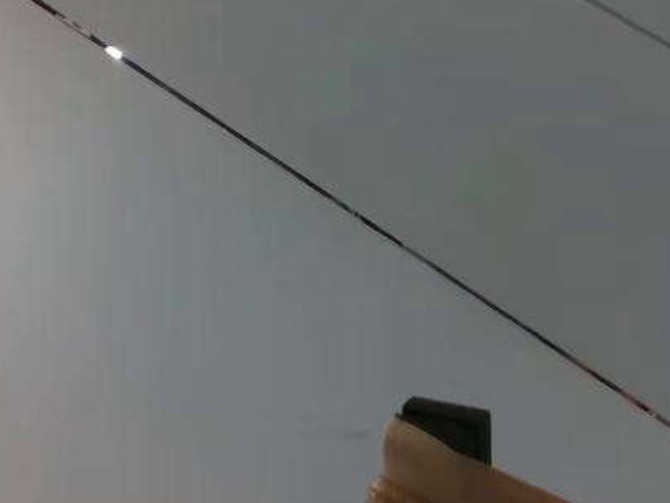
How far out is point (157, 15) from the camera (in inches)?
34.69

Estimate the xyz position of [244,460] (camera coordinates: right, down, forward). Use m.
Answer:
(-0.073, 0.169, 0.828)

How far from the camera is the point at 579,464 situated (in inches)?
32.23

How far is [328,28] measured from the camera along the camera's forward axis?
2.361ft

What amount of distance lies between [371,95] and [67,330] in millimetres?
339

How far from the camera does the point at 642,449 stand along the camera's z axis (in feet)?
2.696

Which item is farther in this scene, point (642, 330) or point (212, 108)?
point (212, 108)

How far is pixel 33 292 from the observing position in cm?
89.6

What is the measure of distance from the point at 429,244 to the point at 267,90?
0.627 feet

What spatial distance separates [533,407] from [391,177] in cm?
22.8

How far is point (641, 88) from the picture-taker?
556 millimetres

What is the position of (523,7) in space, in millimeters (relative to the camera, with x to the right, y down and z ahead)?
(109, -142, 570)

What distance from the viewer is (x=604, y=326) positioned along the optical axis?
77.9cm

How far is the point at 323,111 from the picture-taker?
0.813m

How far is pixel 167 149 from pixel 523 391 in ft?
1.297

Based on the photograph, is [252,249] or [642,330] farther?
[252,249]

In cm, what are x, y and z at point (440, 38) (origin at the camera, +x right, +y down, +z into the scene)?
(6.8, -13.8, 64.2)

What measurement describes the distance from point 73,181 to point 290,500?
1.166 ft

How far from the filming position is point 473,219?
78.7cm

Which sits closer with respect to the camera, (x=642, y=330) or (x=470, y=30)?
(x=470, y=30)

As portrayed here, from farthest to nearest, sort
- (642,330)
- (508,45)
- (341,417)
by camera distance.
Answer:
(341,417) → (642,330) → (508,45)

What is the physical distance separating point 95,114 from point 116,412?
292 millimetres

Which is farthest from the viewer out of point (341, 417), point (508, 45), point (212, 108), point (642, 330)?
point (212, 108)
